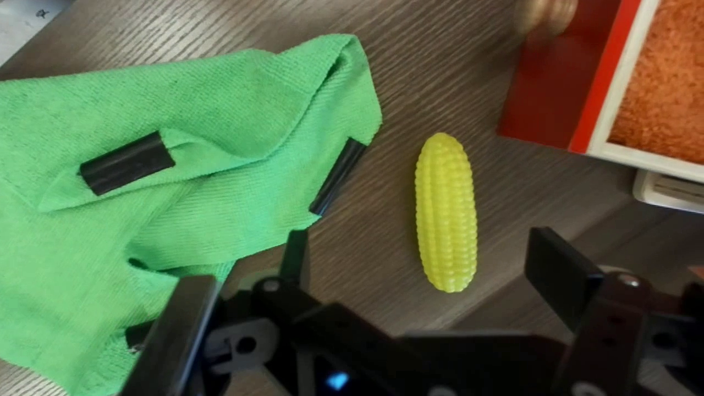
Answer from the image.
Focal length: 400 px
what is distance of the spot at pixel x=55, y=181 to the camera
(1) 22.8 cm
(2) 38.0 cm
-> 1
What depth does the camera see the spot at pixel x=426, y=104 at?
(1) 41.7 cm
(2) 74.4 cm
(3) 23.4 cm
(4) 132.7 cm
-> 3
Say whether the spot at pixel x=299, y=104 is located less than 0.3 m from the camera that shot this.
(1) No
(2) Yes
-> 2
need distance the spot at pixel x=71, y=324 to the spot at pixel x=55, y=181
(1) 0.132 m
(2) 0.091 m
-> 2
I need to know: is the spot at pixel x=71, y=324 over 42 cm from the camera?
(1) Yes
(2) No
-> 2
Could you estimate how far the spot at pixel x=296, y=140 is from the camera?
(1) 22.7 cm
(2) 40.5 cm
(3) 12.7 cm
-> 1
